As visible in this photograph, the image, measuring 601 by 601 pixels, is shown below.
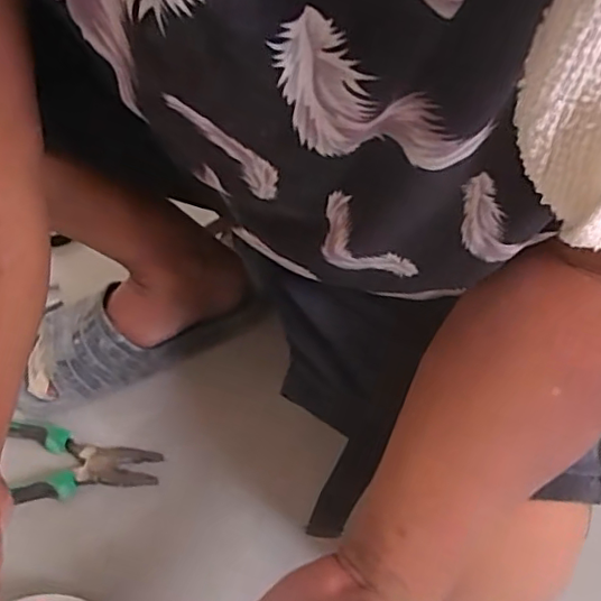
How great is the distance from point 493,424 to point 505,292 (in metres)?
0.065

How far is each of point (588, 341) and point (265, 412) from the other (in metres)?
0.323

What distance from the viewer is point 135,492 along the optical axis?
1.691 feet

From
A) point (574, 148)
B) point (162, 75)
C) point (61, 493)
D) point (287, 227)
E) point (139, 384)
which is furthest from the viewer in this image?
point (139, 384)

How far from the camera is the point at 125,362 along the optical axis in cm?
55.4

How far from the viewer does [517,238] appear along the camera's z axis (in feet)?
0.888

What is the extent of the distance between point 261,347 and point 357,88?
15.36 inches

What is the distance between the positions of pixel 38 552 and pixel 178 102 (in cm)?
38.0

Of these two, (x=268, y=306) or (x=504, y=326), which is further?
(x=268, y=306)

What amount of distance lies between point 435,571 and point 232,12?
0.823ft

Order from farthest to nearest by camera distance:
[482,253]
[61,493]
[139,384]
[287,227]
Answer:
[139,384]
[61,493]
[287,227]
[482,253]

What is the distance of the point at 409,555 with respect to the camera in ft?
0.950

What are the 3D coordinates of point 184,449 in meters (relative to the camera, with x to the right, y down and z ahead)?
(-0.104, 0.134, 0.545)

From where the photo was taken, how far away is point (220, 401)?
570 millimetres

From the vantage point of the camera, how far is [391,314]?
36.0 centimetres

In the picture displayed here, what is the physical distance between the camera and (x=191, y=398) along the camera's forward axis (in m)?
0.575

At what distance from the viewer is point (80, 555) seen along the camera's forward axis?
474 mm

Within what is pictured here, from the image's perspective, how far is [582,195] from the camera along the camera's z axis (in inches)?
6.76

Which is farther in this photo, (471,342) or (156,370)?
(156,370)

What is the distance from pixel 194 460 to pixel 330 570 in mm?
257

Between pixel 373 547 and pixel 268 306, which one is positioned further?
pixel 268 306

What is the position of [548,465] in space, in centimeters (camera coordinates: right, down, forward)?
(12.1, 8.1, 29.8)

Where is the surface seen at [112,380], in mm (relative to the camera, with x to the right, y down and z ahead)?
(-168, 74, 556)
